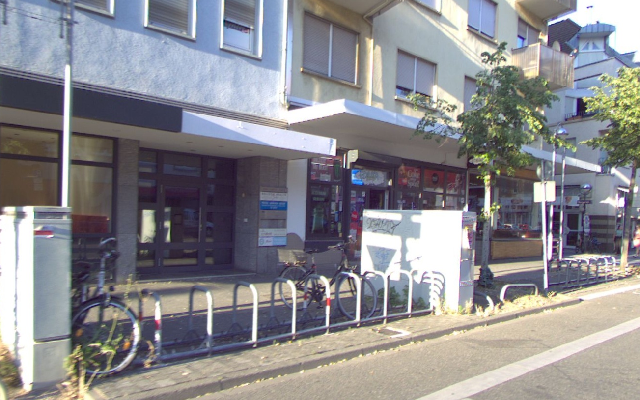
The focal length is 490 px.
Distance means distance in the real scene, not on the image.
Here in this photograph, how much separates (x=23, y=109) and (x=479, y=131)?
29.2ft

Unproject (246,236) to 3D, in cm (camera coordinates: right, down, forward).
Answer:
(-181, 85, 1180)

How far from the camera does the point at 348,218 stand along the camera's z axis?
13.7m

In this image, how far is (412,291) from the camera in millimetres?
8283

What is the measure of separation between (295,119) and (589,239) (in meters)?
21.5

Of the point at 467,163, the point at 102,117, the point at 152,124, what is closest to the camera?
the point at 102,117

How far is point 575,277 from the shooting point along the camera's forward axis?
13.8 m

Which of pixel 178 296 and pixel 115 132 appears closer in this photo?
pixel 178 296

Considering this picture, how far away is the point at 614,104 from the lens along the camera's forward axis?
19.1 meters

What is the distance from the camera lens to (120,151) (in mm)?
9021

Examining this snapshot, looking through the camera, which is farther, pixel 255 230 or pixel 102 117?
pixel 255 230

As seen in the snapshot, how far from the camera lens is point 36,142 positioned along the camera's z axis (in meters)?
12.1

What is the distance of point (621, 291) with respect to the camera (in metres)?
12.0

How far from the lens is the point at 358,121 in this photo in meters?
12.5

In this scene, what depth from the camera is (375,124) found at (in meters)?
12.7

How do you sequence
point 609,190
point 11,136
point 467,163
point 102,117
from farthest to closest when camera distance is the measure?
1. point 609,190
2. point 467,163
3. point 11,136
4. point 102,117

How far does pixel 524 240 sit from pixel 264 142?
15.2 metres

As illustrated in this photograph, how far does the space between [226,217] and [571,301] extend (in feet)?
25.8

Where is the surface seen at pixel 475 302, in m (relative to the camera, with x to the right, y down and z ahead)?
(2.60, 1.68, 8.58)

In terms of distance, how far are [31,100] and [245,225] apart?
6.20m

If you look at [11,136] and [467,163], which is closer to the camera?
[11,136]

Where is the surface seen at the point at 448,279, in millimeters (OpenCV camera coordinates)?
(2097, 1279, 8366)

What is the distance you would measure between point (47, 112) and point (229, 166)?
6253mm
